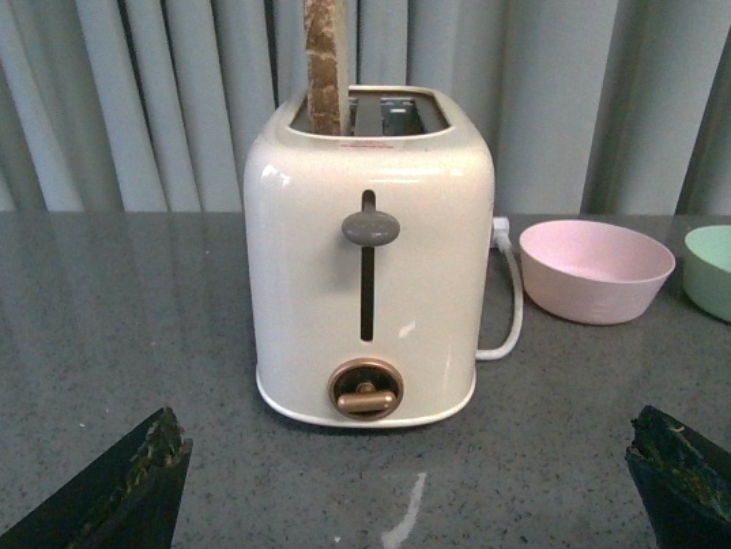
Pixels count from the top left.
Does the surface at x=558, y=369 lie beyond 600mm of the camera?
no
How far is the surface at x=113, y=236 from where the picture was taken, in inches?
22.2in
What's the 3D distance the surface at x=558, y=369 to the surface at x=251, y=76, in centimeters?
40.2cm
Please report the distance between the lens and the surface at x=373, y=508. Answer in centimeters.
26.3cm
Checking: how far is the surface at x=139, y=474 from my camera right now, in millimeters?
78mm
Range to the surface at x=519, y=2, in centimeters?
54.3cm
